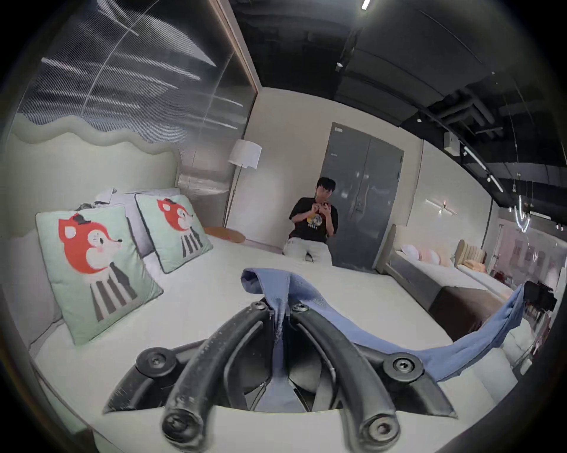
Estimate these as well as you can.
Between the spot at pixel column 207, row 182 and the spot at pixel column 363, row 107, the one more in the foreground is the spot at pixel column 207, row 182.
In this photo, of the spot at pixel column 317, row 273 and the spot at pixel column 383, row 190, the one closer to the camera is the spot at pixel column 317, row 273.
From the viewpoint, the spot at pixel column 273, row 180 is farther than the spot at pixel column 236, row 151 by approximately 0.82m.
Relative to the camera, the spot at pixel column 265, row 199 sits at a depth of 2.70m.
